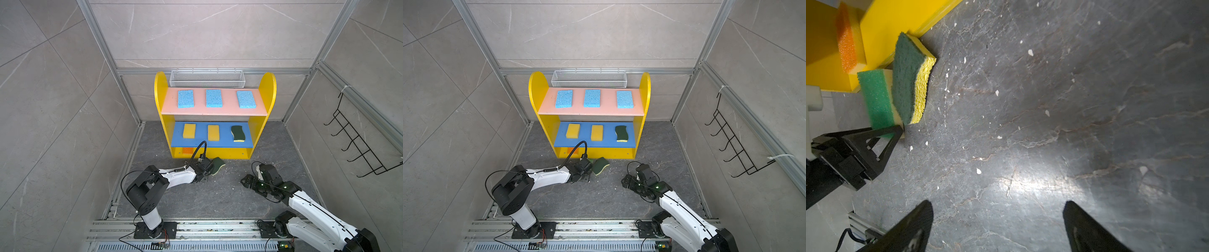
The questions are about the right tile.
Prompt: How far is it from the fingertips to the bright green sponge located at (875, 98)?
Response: 282 mm

